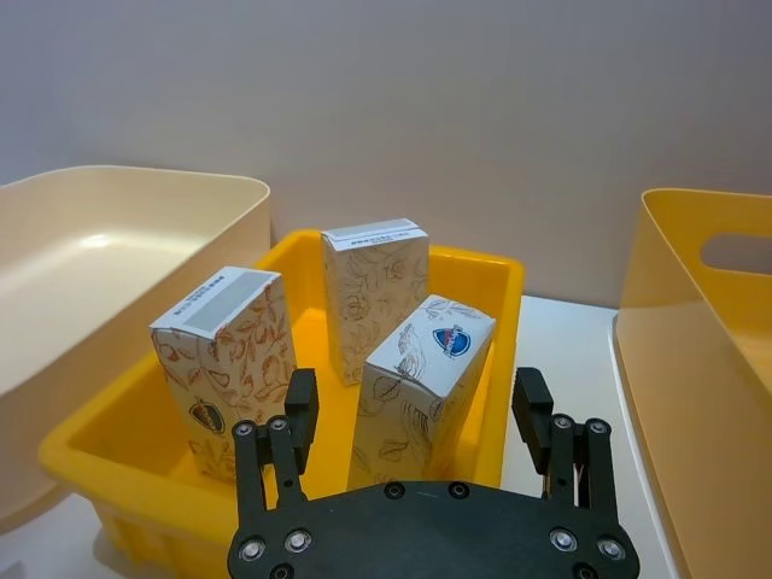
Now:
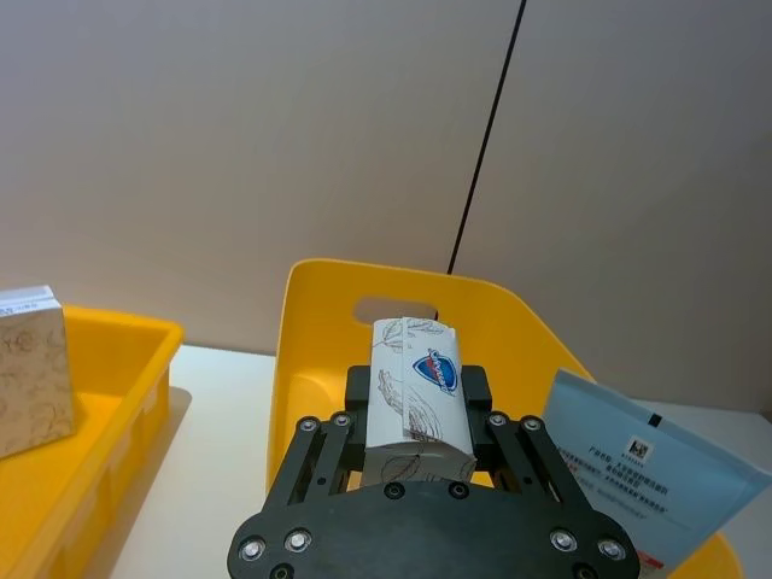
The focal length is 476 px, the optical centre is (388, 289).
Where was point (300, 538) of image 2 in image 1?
on the gripper
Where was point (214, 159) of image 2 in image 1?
[544, 82]
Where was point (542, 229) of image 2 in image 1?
out of view
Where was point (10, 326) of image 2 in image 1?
[389, 252]
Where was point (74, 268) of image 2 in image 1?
[394, 212]
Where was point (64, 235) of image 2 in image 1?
[388, 180]
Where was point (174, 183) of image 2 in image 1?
[498, 115]
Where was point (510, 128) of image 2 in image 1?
out of view
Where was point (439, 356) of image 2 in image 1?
moved
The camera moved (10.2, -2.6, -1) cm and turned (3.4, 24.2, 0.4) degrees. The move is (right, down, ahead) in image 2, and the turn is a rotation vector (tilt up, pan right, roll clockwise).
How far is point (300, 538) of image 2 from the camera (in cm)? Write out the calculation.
In image 1: it moves with the camera, so can't triangulate
Depth by eye ≈ 11.1 cm
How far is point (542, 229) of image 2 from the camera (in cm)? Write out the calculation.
In image 1: out of view, so can't triangulate
Depth by eye ≈ 43.7 cm
